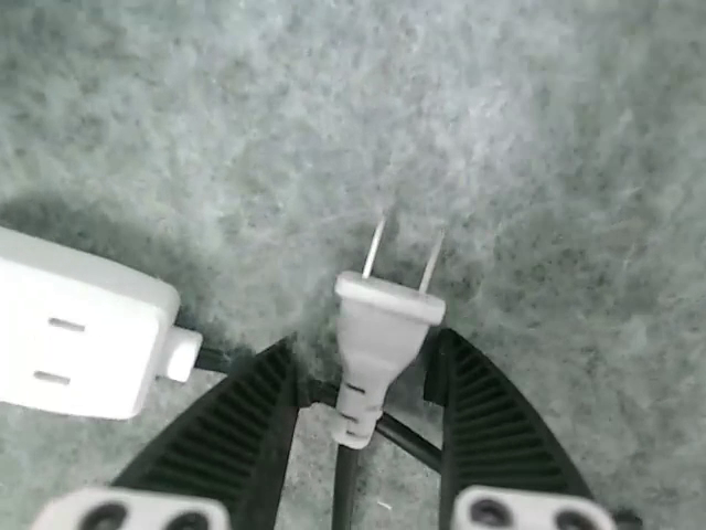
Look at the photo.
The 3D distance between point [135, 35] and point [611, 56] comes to 0.103 meters.
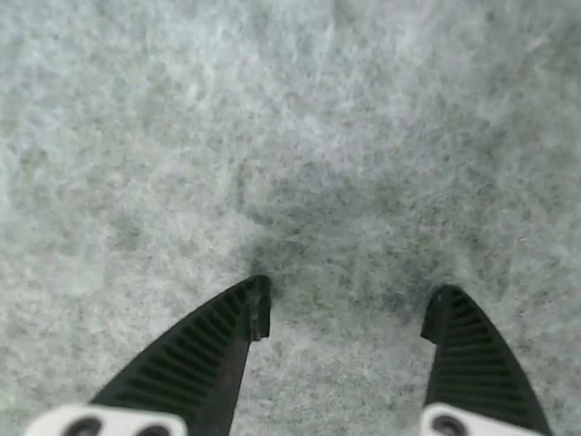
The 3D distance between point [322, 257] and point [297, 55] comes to 0.053 meters.
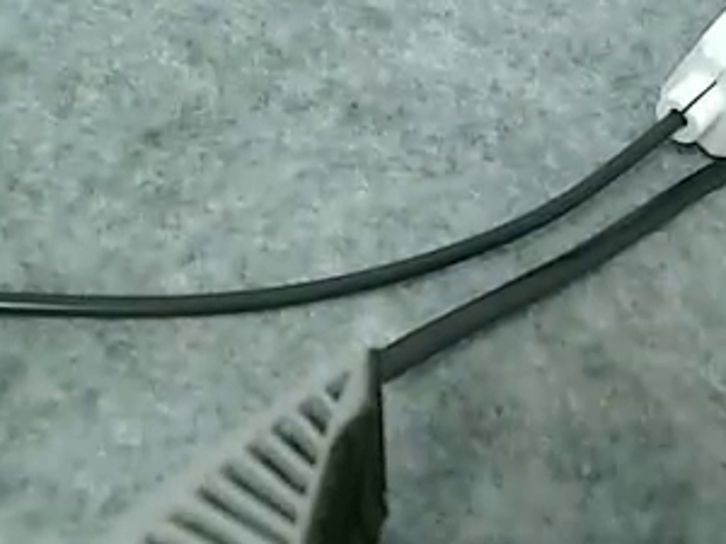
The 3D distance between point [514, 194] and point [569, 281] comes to 0.021 meters.
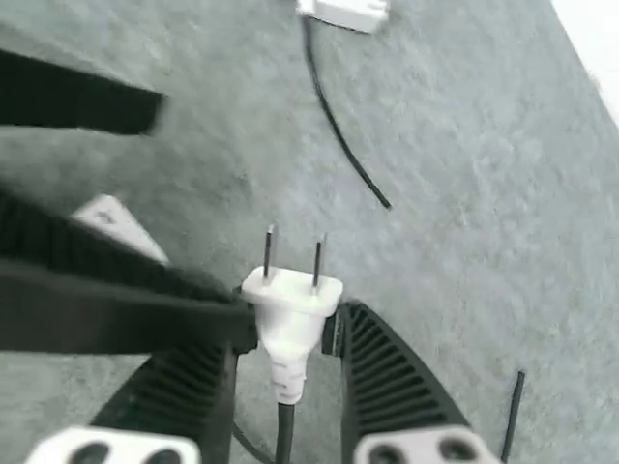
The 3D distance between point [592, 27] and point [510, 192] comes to 0.169 meters.
